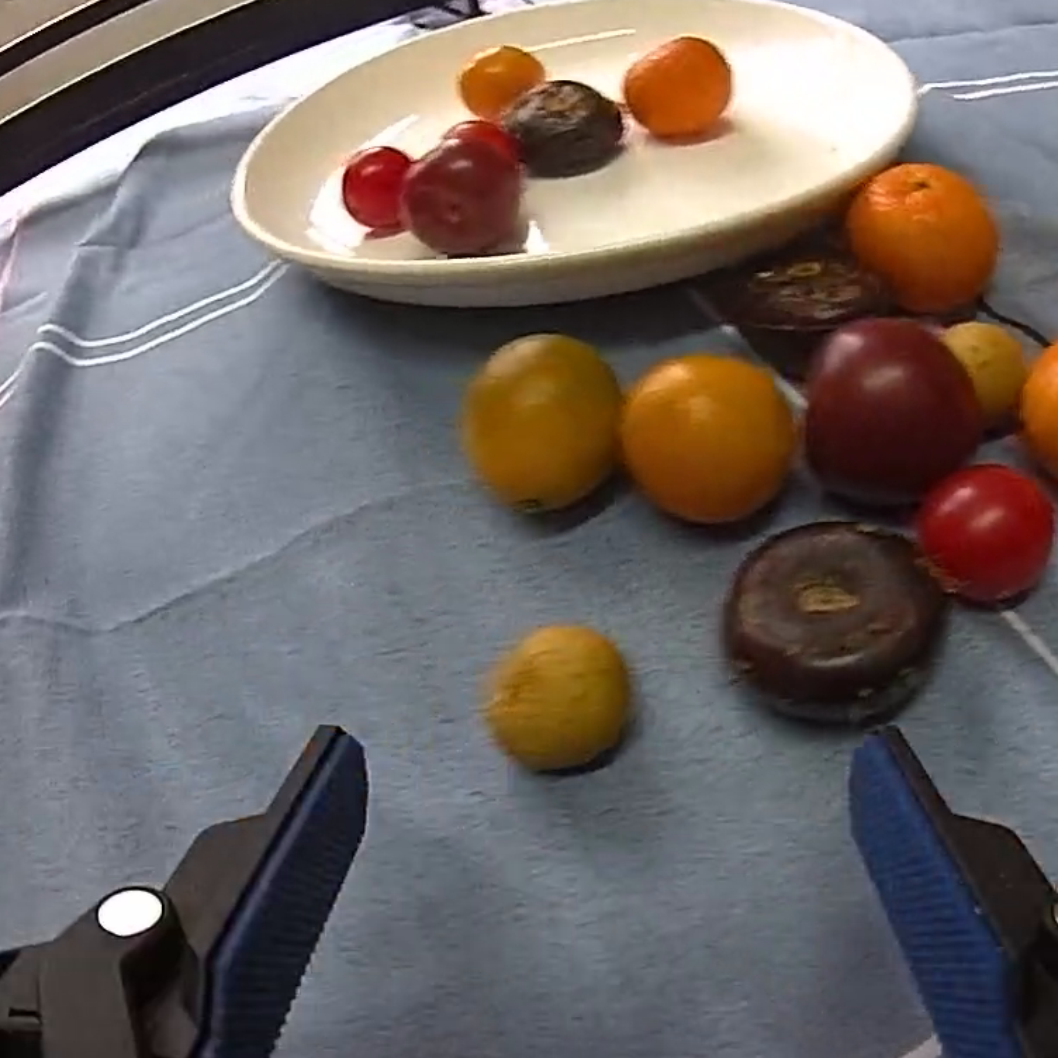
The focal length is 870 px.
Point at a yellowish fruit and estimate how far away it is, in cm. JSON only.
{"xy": [557, 701], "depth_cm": 14.9}
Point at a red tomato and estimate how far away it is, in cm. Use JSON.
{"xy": [986, 522], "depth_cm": 15.6}
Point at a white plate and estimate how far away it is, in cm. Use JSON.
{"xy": [823, 97], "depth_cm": 31.0}
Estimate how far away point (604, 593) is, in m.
0.184
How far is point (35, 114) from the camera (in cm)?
38.1
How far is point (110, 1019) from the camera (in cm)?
5.6
